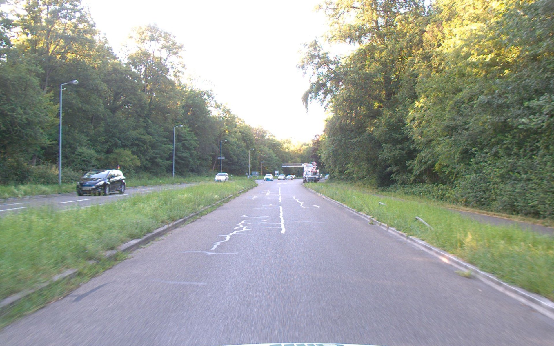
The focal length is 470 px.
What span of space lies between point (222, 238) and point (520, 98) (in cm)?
1052

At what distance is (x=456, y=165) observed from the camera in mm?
20896

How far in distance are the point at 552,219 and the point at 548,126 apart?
8.93 ft

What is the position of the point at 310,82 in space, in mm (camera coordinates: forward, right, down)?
(43140, 3070, -7975)

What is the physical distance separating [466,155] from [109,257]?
16.6 meters

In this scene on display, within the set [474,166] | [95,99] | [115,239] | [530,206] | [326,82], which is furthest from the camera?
[95,99]

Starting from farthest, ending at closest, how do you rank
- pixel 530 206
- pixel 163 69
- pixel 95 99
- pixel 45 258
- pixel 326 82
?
pixel 163 69
pixel 95 99
pixel 326 82
pixel 530 206
pixel 45 258

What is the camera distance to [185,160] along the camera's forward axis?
3146 inches

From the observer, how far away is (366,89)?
37913 mm

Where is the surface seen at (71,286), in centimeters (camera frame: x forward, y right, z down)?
(615, -269, 142)

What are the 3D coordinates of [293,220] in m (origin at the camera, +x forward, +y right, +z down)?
(15.21, 0.52, 1.47)

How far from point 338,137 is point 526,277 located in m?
35.3

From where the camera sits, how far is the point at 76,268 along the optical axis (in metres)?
6.89

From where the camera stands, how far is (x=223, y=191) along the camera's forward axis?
27.8 metres

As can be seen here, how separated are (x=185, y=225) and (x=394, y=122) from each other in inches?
997

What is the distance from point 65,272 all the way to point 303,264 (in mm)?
3620

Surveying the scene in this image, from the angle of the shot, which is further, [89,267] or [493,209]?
[493,209]

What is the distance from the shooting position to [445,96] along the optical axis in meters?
24.3

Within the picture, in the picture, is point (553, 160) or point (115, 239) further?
point (553, 160)

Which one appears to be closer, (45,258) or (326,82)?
(45,258)

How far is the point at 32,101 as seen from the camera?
1173 inches

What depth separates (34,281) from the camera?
19.1 ft

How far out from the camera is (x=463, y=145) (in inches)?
809
